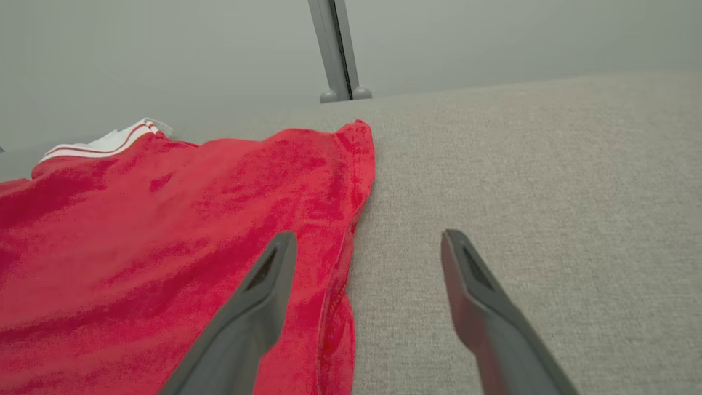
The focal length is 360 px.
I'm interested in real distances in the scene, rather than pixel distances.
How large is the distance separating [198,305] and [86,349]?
0.063 meters

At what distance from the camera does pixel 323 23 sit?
2.209 feet

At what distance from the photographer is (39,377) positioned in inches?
7.42

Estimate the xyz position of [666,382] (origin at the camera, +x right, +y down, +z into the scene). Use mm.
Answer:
(138, 81, 144)

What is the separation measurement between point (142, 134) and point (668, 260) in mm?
429

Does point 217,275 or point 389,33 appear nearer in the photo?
point 217,275

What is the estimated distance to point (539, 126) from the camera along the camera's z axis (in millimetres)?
304

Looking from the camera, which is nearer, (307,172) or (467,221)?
(467,221)

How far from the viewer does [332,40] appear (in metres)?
0.691

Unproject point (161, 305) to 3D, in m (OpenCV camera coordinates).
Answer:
(-0.111, 0.063, 0.211)

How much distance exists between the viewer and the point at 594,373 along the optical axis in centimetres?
15.3

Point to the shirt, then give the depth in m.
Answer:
[117, 268], 0.232 m

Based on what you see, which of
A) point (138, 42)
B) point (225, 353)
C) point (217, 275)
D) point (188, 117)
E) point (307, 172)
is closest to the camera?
point (225, 353)

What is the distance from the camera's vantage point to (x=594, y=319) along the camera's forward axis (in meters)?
0.170

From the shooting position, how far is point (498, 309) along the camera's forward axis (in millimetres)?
76

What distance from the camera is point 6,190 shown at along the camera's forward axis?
29.7 centimetres

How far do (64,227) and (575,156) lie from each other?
40.3cm

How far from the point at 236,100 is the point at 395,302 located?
2.342ft
